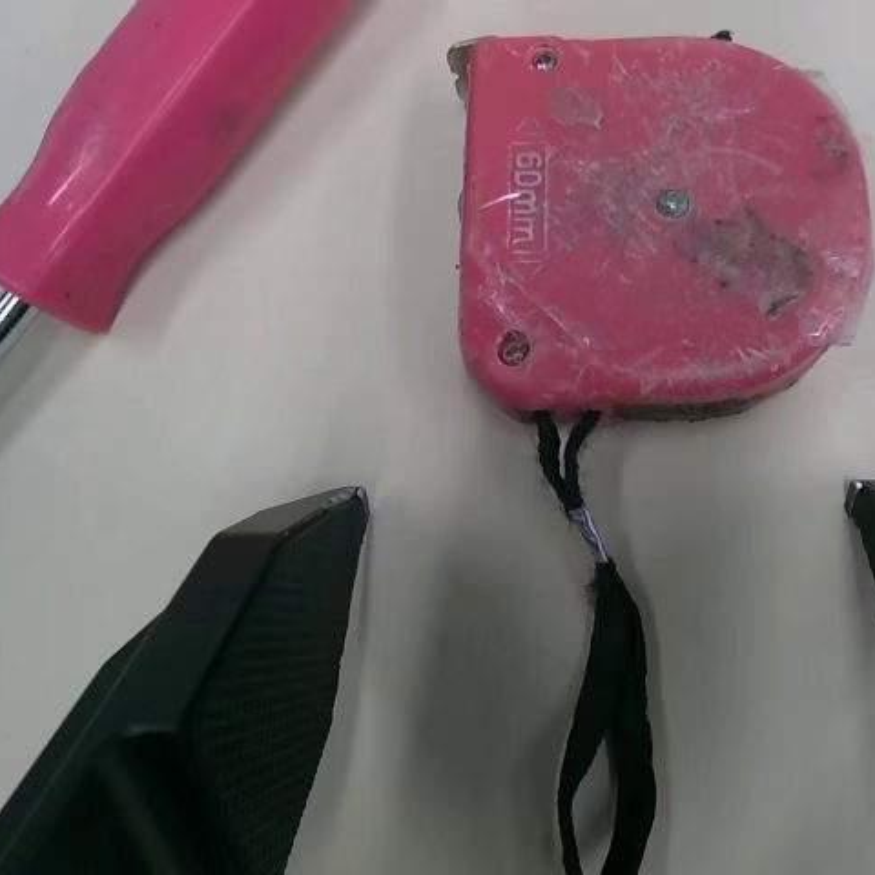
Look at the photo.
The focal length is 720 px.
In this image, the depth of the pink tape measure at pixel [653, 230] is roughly 9.1 cm.
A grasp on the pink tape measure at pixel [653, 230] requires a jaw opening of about 5.3 cm.
